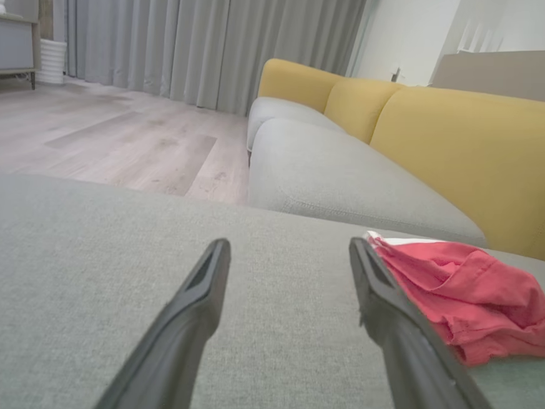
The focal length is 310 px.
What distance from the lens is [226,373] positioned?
0.189 metres

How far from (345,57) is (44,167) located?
127.57 inches

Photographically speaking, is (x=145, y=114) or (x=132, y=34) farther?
(x=132, y=34)

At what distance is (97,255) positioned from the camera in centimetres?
26.9

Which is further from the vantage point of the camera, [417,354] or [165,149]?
[165,149]

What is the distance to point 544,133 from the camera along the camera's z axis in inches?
27.07

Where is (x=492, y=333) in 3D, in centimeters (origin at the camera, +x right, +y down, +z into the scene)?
(17.3, 10.1, 22.2)

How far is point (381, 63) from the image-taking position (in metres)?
2.561

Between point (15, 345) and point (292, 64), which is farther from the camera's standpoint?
point (292, 64)

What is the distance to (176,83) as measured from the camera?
3.511 meters

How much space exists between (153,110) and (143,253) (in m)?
2.821

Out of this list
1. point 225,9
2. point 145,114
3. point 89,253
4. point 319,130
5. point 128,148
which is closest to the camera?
point 89,253

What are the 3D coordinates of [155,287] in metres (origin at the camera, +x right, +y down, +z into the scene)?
(-0.094, 0.067, 0.245)

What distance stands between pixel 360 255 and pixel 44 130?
205.5 centimetres

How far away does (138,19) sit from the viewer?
324.7 cm

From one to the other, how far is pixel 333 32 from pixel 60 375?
389.0 cm

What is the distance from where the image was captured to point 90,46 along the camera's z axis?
330.5cm

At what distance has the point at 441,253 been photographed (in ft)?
0.954

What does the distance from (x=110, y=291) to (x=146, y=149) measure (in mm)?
1673

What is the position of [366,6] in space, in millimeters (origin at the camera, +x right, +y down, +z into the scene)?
(991, -2095, 3263)

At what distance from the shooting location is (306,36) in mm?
3417

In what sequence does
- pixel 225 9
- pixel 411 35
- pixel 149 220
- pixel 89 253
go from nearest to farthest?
pixel 89 253, pixel 149 220, pixel 411 35, pixel 225 9

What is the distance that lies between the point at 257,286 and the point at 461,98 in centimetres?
113.3
